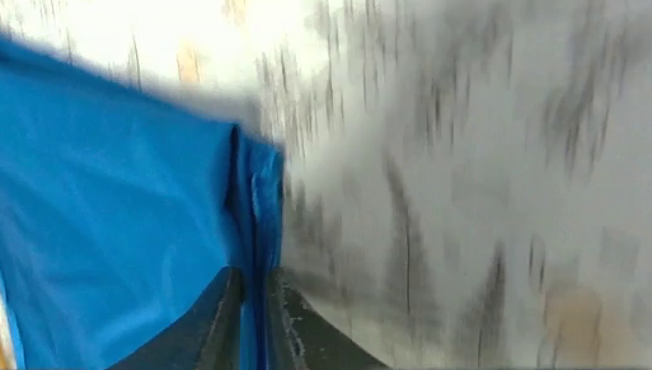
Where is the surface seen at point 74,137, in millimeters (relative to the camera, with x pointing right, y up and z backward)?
(-88, 17, -184)

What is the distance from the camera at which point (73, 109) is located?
0.181 meters

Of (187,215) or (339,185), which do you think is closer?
(339,185)

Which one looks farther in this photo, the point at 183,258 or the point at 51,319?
the point at 51,319

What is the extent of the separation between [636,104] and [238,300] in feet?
0.298

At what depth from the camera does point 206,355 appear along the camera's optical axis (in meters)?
0.085

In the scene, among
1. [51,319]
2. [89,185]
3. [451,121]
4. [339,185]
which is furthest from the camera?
[51,319]

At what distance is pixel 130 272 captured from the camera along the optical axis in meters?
0.198

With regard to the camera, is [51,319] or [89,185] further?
[51,319]

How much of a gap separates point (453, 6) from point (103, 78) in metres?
0.123

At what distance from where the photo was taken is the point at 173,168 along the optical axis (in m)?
0.155

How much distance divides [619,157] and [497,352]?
46 millimetres

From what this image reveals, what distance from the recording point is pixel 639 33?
82 mm

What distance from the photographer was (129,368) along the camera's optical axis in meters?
0.076

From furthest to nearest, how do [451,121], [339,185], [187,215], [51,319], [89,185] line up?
1. [51,319]
2. [89,185]
3. [187,215]
4. [339,185]
5. [451,121]

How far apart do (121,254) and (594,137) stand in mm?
163

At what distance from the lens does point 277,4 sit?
12.0 centimetres

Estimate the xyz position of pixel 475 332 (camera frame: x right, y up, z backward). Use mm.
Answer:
(30, -30, -115)

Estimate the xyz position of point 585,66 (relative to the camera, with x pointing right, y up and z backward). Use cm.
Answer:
(3.8, 1.7, -8.7)

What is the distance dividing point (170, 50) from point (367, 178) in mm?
68

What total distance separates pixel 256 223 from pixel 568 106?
0.258 feet

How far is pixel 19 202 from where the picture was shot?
0.238m

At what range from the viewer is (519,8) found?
0.296 ft
